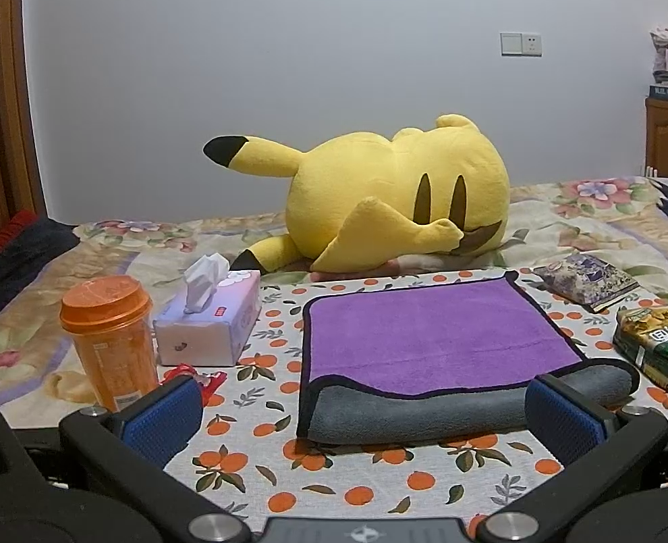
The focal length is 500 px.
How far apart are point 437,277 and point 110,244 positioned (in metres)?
0.66

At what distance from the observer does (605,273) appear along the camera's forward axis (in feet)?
2.05

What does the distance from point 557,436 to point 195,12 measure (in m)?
1.94

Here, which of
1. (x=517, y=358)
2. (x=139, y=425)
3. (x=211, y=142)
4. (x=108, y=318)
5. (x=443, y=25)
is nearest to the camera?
(x=139, y=425)

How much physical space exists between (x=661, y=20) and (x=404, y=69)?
1.20 m

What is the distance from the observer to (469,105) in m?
1.80

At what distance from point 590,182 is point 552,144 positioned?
0.79 metres

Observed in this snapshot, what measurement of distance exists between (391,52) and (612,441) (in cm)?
186.5

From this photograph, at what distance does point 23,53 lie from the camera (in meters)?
1.64

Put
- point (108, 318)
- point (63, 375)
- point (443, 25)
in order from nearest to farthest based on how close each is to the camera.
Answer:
point (108, 318), point (63, 375), point (443, 25)

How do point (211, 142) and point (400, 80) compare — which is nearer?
point (211, 142)

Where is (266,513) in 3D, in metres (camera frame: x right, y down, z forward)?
(-0.051, 0.175, 0.332)

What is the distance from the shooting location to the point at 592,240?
0.88 metres

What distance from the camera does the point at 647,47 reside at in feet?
5.53

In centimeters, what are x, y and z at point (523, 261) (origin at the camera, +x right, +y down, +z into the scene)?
(32.6, -1.7, 82.5)

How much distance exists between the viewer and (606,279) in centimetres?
61.5

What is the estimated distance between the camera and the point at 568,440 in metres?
0.11

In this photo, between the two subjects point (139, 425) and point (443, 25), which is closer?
point (139, 425)

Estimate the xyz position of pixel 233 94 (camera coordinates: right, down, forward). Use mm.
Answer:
(-382, -658, 1781)

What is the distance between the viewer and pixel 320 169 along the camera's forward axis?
0.81 meters

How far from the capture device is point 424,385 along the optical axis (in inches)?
18.54

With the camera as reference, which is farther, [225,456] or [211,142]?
[211,142]

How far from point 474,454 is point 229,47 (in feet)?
5.70
